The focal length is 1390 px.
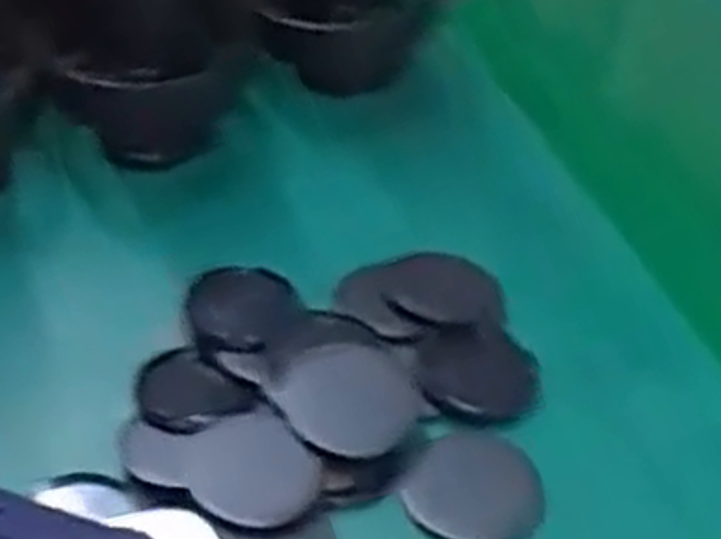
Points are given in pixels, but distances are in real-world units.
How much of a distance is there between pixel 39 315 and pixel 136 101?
11.2 centimetres

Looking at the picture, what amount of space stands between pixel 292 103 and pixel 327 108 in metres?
0.021

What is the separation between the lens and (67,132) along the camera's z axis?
0.647 meters

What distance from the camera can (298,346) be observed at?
566mm

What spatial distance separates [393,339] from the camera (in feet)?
1.906

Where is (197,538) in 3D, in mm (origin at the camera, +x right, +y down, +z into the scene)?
(-30, 50, 256)

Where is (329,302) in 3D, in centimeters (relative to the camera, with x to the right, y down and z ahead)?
(-1.3, 1.4, 59.5)

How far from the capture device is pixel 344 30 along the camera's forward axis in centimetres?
67.1

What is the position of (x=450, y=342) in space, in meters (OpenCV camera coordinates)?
(0.037, 0.030, 0.583)

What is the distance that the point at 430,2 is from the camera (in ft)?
2.265

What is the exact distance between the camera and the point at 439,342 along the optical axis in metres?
0.583

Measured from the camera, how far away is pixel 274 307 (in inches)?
23.49

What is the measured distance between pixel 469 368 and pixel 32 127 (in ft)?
0.737

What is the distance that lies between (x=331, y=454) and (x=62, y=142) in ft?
0.727

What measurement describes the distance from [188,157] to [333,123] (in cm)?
8.5

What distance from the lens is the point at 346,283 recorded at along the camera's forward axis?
60.4 centimetres

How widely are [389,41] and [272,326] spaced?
7.11 inches

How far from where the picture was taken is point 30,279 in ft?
2.105
